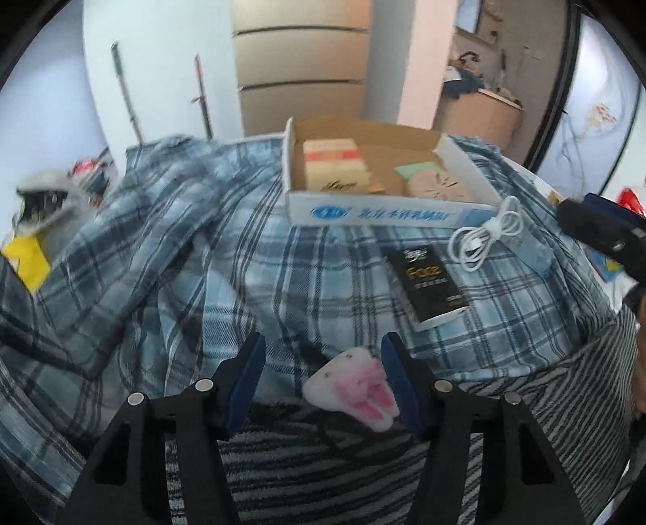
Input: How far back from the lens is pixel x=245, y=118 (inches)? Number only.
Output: 33.0
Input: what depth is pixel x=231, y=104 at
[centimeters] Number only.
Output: 115.1
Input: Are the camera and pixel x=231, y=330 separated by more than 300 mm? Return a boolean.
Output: false
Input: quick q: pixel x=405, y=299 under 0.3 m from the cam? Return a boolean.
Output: true
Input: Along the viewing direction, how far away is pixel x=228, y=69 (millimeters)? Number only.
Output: 961
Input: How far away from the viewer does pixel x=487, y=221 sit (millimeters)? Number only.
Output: 213
